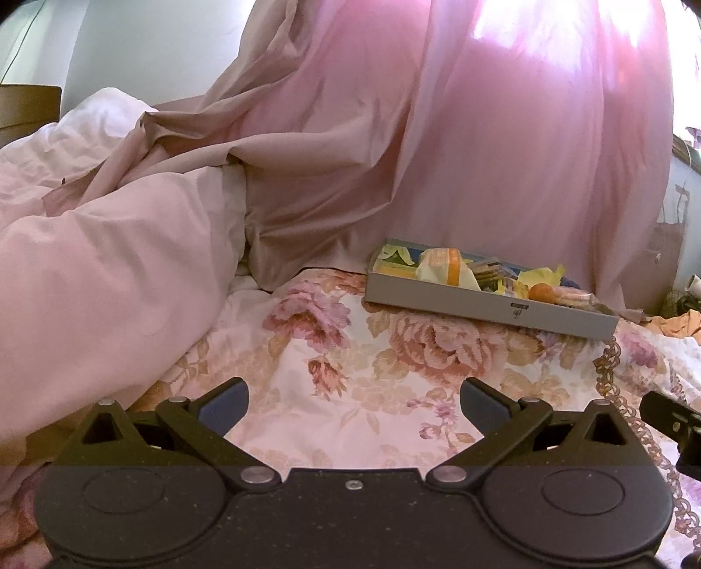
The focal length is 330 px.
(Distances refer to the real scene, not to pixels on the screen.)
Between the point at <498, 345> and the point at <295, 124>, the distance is 0.477 m.
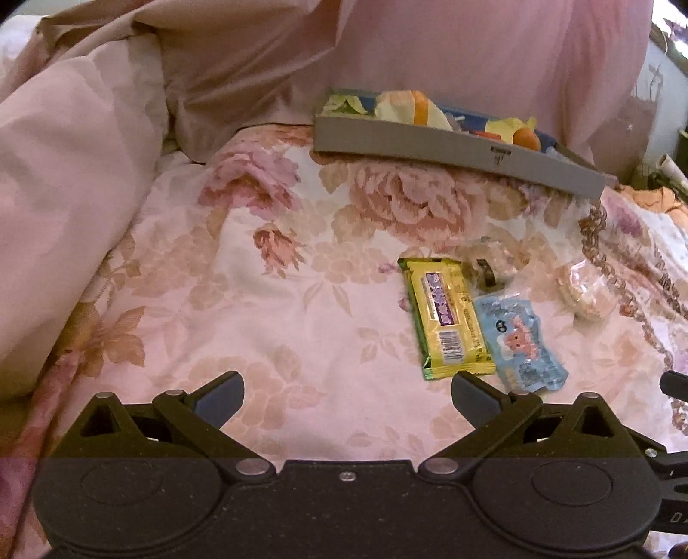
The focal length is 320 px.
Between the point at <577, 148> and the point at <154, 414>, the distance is 0.859 m.
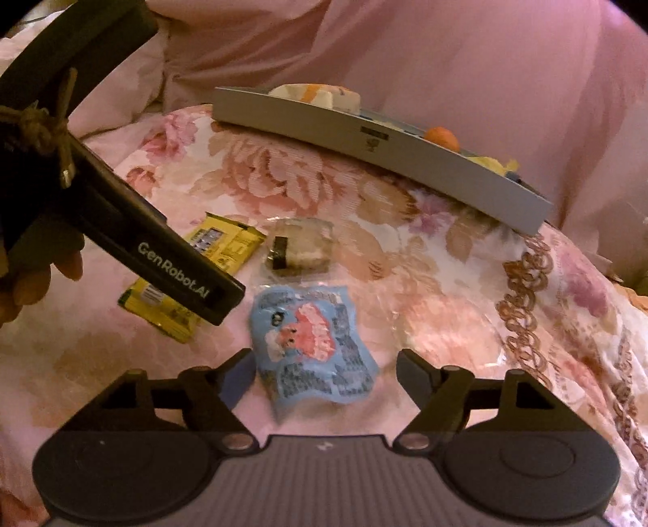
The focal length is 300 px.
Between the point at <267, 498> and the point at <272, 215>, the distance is 0.242 m.
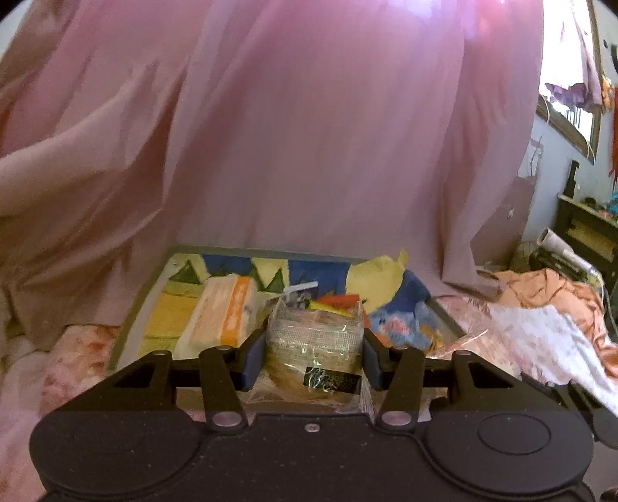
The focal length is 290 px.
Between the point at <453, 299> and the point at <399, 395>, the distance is 0.434 m.
